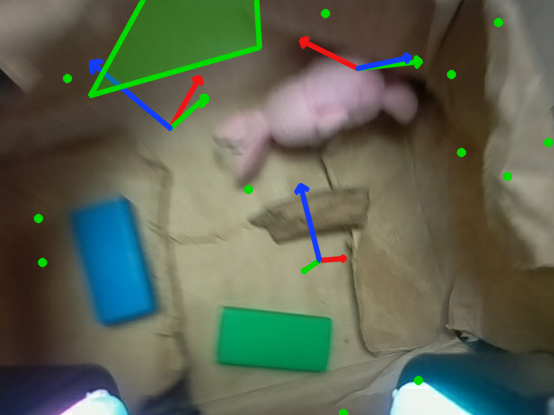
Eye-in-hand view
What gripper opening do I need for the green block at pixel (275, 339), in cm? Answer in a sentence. I'd say 3.1 cm.
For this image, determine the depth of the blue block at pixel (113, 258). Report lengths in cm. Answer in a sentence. Its depth is about 18.6 cm.
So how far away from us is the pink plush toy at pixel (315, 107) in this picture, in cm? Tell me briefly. Looks like 17.8 cm.
